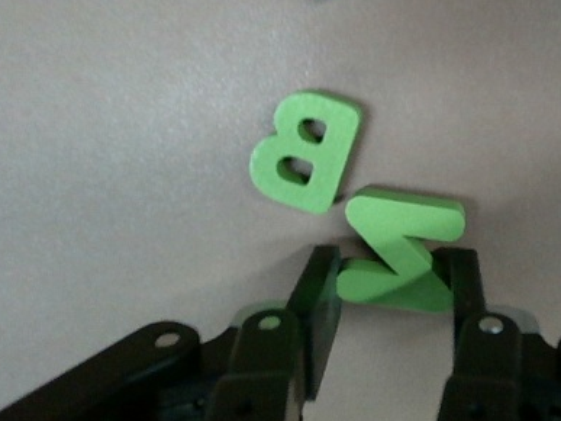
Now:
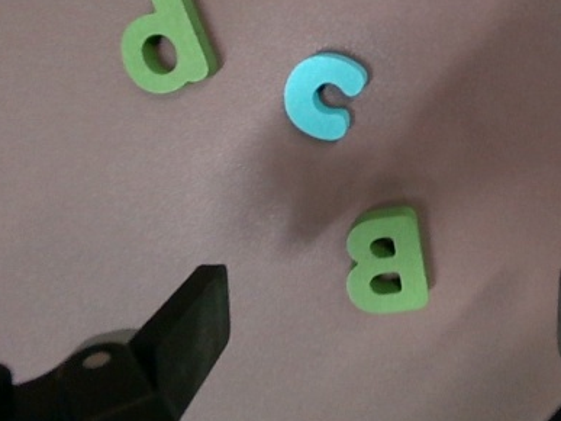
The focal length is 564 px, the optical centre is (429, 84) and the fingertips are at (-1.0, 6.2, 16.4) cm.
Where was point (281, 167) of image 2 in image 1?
out of view
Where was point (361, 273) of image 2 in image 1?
[275, 146]
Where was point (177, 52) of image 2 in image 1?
out of view
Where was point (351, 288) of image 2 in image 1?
[256, 157]
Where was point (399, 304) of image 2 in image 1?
[296, 198]
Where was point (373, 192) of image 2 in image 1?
[334, 70]
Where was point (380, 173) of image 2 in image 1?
[351, 53]
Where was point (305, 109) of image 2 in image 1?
out of view
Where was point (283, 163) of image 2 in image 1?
out of view
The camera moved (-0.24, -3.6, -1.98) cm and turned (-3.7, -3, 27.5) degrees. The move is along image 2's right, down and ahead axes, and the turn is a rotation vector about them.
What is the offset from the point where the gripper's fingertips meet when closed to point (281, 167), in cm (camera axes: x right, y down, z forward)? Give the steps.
In image 1: out of view, so can't triangulate
Estimated depth ~ 17.6 cm
Right of the camera = (x - centre x) * depth / focal length = (281 - 429) * 17.6 / 564 = -4.6 cm
Down from the camera = (y - centre y) * depth / focal length = (167 - 84) * 17.6 / 564 = 2.6 cm
Offset = (right, down, depth) - fingertips = (-4.6, 2.6, 17.6) - (-1.0, 6.2, 16.4) = (-3.6, -3.6, 1.2) cm
Between the fingers? no
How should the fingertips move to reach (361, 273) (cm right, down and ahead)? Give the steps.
In image 1: (275, 146)
Lens distortion: small
With the camera's turn undone = (275, 146) rotated by (3.7, 3, -27.5) degrees = (343, 166)
Shift in y = 166 - 273 = -107 px
Pixels from centre = 166 - 84 = 82 px
Depth = (focal length * move down - pixels from centre * move ahead) / shift = (564 * (-3.6) - 82 * (-1.98)) / (-107) = (-2030.4 - (-162.36)) / (-107) = -1868.04 / (-107) = 17.5 cm
Right of the camera = (x - centre x) * depth / focal length = (361 - 429) * 17.5 / 564 = -2.1 cm
Down from the camera = (y - centre y) * depth / focal length = (273 - 84) * 17.5 / 564 = 5.9 cm
Offset = (right, down, depth) - fingertips = (-2.1, 5.9, 17.5) - (-1.0, 6.2, 16.4) = (-1.1, -0.3, 1.1) cm
Between the fingers? maybe
